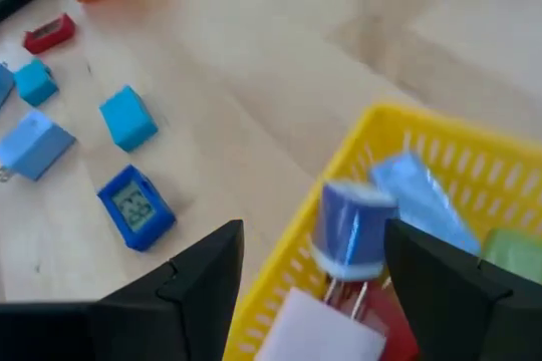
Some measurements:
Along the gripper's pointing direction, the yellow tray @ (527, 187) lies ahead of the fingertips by 4 cm.
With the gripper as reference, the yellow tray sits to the right.
